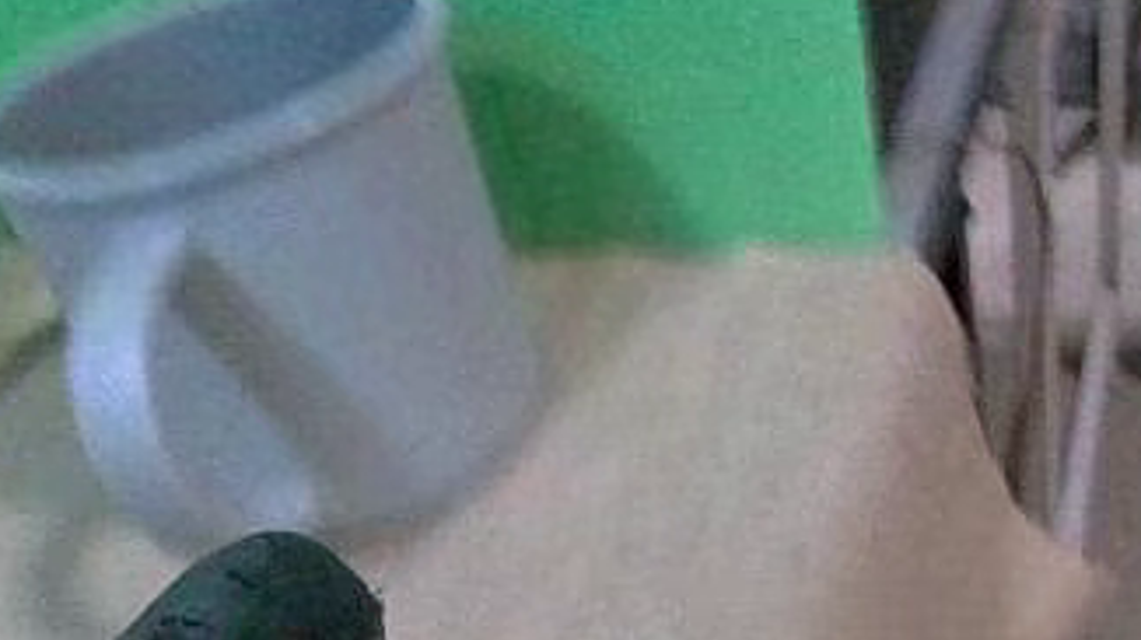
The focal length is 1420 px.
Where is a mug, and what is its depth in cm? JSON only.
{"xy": [236, 180], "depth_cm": 20.6}
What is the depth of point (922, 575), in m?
0.27
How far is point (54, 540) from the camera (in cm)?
27.8
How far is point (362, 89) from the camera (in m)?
0.22
